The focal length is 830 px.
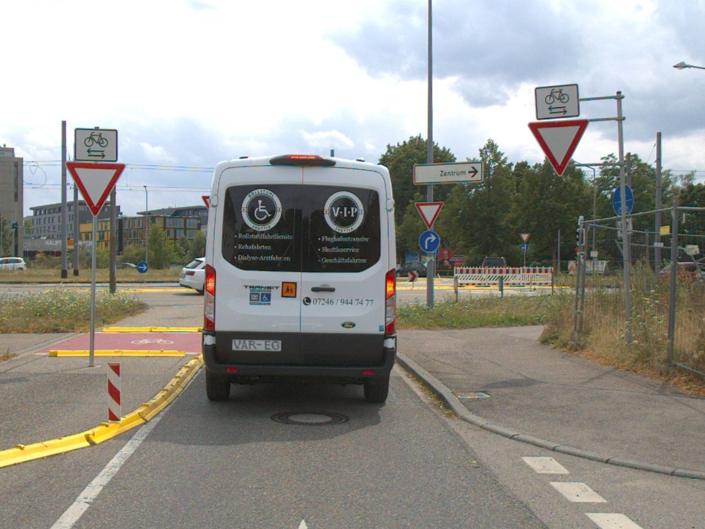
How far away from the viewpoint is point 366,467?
6.23 m

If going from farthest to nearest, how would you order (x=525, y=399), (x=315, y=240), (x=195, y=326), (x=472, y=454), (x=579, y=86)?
1. (x=195, y=326)
2. (x=579, y=86)
3. (x=525, y=399)
4. (x=315, y=240)
5. (x=472, y=454)

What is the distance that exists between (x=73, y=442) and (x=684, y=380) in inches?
260

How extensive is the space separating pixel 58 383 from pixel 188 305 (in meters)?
17.4

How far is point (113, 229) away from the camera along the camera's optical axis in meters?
25.2

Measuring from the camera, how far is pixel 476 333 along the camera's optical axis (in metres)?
17.5

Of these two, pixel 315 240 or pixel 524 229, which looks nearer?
pixel 315 240

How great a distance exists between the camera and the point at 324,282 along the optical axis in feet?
26.6

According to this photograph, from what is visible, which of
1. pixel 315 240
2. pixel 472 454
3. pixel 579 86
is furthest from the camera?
pixel 579 86

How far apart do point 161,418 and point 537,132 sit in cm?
665

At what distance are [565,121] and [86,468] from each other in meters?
8.03

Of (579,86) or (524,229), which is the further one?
(524,229)

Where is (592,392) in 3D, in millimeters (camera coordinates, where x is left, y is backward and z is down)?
(-2590, -9145, 1325)

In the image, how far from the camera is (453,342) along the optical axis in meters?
15.7

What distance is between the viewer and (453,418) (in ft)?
27.3

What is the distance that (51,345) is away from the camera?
14.5 metres

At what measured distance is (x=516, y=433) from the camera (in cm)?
754

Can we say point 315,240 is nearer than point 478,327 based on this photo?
Yes

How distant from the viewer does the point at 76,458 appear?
21.0 feet

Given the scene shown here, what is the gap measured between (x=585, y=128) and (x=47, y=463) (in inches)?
334

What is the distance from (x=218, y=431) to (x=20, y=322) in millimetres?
11584

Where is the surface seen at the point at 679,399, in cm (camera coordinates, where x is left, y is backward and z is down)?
(-334, -866, 131)

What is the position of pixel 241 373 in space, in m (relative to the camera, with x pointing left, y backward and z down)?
(1.05, -7.88, 0.99)
